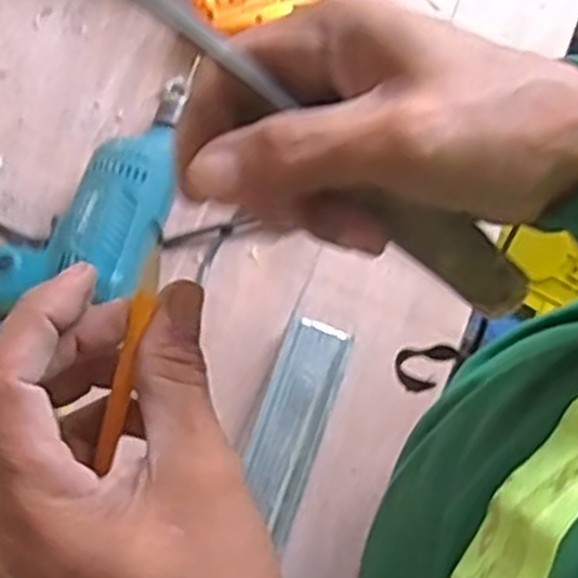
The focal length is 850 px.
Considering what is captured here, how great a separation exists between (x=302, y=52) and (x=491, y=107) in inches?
2.51

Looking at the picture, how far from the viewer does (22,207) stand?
0.70 m

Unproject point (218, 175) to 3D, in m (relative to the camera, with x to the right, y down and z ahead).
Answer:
(-0.022, -0.036, 0.266)

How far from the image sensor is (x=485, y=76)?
0.27 meters

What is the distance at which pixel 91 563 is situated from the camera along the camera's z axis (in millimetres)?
240

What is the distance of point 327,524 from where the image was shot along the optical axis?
649 mm

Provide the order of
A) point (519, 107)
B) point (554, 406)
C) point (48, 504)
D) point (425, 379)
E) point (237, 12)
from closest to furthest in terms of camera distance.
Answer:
point (48, 504), point (519, 107), point (554, 406), point (425, 379), point (237, 12)

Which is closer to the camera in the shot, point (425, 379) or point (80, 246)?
point (425, 379)

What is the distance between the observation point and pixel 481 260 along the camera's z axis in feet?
1.08

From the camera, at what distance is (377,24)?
271 millimetres

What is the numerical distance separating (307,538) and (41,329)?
0.43 metres

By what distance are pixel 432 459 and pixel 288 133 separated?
0.19 metres

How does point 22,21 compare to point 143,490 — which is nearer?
point 143,490

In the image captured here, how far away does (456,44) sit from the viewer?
0.894 ft

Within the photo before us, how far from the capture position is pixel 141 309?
11.26 inches

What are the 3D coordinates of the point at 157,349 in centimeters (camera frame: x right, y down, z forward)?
(-4.4, 2.0, 28.4)

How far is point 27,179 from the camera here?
2.336ft

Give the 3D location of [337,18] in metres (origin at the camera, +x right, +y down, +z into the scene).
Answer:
(0.016, -0.088, 0.273)

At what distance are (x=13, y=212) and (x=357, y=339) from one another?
0.30 meters

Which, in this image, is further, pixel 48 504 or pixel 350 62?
pixel 350 62

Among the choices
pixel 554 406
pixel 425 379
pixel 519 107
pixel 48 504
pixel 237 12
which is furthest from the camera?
pixel 237 12

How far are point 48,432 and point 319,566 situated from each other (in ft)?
1.41

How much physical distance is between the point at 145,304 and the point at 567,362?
190mm
